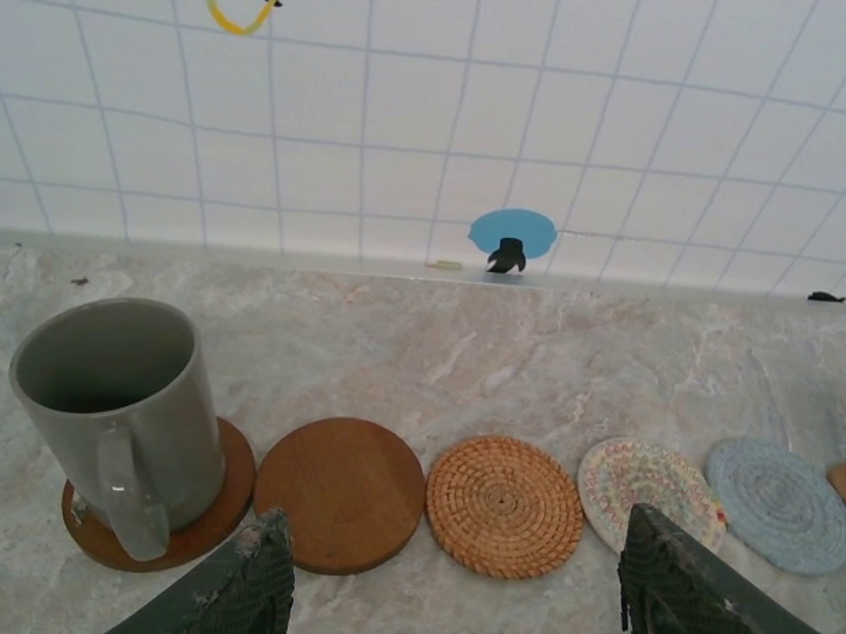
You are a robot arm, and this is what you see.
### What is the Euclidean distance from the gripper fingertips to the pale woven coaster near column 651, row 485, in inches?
About 13.6 inches from the pale woven coaster near column 651, row 485.

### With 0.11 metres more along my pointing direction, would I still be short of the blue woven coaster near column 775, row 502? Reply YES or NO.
YES

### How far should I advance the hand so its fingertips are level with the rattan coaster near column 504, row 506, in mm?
Approximately 212 millimetres.

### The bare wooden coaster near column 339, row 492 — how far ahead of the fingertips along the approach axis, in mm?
That'd be 203 millimetres.

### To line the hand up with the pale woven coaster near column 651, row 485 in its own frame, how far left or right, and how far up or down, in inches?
The in-plane displacement from the gripper axis to the pale woven coaster near column 651, row 485 amounts to 5.6 inches right and 7.9 inches down.

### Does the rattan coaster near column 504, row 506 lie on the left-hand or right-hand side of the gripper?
Right.

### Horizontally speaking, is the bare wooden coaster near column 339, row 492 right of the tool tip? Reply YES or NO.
NO

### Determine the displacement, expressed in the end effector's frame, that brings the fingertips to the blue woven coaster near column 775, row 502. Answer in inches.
Measured from the fingertips in the tool frame, the blue woven coaster near column 775, row 502 lies 9.3 inches right, 8.5 inches down and 9.4 inches forward.

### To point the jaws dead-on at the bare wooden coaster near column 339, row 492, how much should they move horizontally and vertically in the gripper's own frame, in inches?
The alignment correction needed for the bare wooden coaster near column 339, row 492 in the gripper's frame is 2.9 inches left and 6.9 inches down.

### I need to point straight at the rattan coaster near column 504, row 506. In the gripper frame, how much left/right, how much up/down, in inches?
Aligning the claw with the rattan coaster near column 504, row 506 in the gripper's own frame takes 1.4 inches right and 7.7 inches down.

